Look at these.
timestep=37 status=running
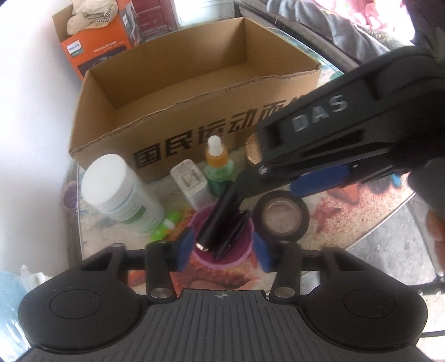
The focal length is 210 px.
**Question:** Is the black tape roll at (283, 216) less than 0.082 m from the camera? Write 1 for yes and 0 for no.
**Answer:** 0

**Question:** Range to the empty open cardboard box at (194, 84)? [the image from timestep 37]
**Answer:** 0.324 m

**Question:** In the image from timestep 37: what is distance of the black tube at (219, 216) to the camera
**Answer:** 0.169 m

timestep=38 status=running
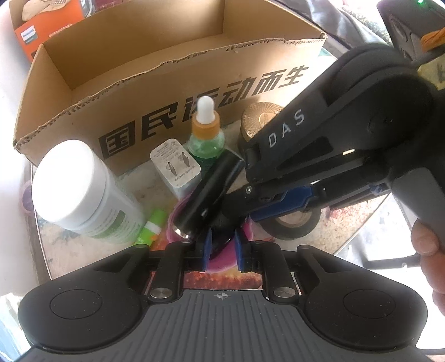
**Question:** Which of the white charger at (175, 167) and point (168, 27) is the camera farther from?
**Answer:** point (168, 27)

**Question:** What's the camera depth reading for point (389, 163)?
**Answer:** 0.068 m

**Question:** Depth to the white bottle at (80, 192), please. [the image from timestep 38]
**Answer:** 0.083 m

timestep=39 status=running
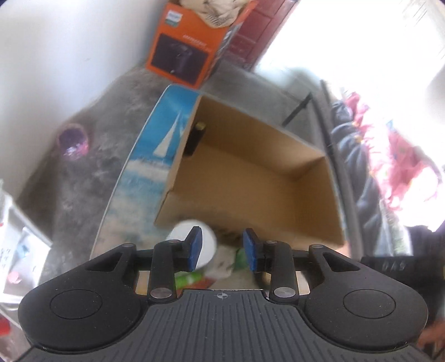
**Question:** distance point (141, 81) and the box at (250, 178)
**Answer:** 1.070 m

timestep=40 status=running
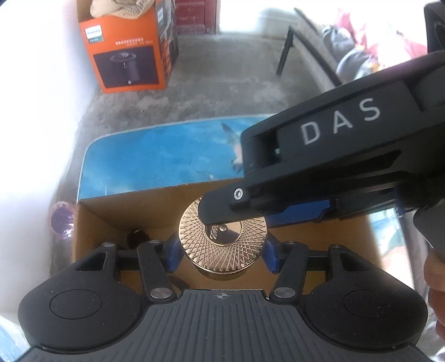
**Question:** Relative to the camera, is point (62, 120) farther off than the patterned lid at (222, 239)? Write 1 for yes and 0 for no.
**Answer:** 1

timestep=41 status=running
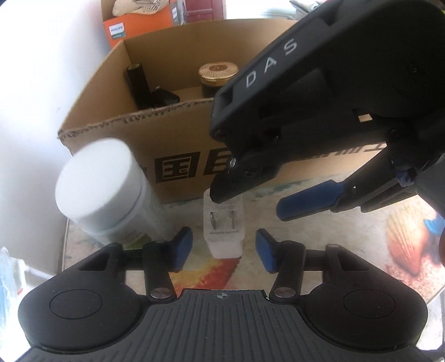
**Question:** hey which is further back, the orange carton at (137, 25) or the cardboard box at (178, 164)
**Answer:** the orange carton

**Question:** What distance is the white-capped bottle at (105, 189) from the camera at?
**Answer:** 0.094 m

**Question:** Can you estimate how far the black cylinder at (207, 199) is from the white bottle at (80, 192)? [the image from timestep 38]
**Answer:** 0.083 m

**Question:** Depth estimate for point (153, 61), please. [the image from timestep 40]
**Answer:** 0.849 m

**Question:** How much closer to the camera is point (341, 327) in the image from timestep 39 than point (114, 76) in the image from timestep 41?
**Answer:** 0.147 m

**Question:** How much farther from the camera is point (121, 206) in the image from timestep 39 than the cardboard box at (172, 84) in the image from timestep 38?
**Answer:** 0.161 m

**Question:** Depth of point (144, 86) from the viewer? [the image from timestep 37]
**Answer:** 0.313 m

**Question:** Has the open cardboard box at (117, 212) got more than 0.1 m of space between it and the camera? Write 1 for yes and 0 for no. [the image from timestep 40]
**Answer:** 1

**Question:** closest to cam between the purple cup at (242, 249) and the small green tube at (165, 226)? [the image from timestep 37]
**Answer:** the purple cup

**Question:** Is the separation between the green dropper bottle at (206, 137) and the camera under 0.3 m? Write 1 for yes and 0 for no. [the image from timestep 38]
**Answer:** 1

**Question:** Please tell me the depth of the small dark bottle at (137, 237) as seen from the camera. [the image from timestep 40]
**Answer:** 0.247 m

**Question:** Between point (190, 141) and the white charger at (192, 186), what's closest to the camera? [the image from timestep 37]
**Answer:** the white charger at (192, 186)

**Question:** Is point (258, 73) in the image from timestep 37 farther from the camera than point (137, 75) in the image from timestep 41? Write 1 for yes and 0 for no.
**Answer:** 1

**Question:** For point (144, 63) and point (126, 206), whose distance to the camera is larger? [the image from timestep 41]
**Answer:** point (144, 63)

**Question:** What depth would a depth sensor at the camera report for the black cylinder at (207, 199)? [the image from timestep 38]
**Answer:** 0.143 m

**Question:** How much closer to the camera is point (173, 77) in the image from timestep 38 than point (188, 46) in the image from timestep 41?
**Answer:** 0.123 m

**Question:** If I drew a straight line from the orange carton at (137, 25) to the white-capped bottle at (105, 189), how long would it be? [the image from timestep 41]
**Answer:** 1.185 m

